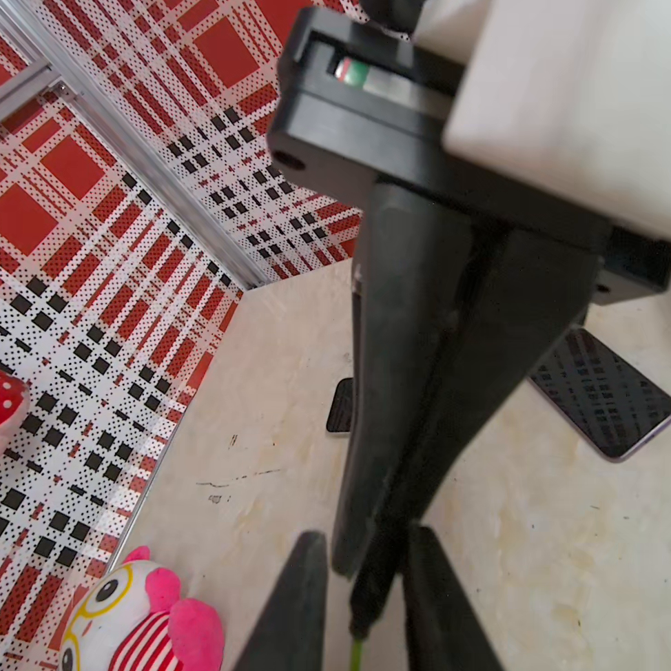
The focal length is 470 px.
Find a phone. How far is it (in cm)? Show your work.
Position in the image: (617, 408)
Edge pixels: (572, 423), (630, 365)
Size in the image = √((630 - 572)² + (423 - 365)²) = 82 px
Real size ≈ 7.0 cm
Distance = focal length · real size / size in the image = 470 · 7.0 / 82 = 40.1 cm
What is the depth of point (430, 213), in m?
0.088
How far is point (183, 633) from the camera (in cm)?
41.2
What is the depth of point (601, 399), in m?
0.406
